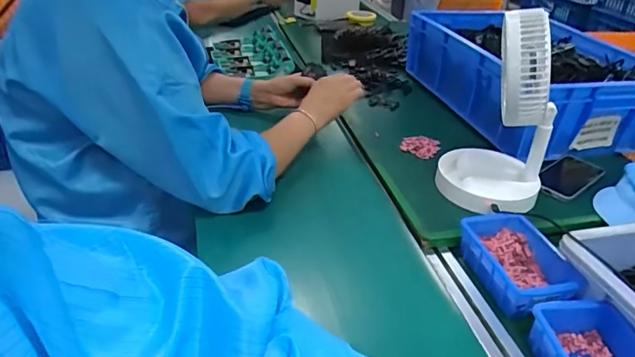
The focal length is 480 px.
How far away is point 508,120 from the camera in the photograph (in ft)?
2.157

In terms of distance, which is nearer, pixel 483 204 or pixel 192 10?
pixel 483 204

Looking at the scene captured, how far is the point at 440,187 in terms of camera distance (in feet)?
2.501

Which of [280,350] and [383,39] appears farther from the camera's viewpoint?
[383,39]

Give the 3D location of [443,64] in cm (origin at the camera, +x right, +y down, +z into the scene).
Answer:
(26.3, -23.7, 99.3)

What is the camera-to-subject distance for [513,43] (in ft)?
1.936

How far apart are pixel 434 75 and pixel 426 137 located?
0.218m

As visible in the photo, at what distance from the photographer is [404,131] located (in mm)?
927

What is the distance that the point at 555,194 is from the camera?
759mm

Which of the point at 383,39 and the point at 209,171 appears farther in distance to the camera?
the point at 383,39

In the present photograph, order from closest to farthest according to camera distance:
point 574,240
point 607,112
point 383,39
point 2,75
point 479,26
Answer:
point 574,240, point 2,75, point 607,112, point 479,26, point 383,39

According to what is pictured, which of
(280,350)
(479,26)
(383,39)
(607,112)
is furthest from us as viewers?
(383,39)

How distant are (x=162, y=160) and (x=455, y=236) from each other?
416 millimetres

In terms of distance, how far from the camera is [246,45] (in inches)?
47.70

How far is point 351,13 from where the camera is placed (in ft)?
5.032

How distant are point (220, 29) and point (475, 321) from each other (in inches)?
45.01

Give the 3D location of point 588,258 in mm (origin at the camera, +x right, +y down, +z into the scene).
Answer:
(314, 93, 550)

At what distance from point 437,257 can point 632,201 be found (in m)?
0.312

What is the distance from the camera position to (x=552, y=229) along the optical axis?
712 mm

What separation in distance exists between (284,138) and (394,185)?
20.6 centimetres

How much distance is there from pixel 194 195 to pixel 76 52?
23.5 centimetres

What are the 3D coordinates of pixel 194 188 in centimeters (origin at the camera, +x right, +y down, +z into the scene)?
(-17.0, 1.4, 66.6)

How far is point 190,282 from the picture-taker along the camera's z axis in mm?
270
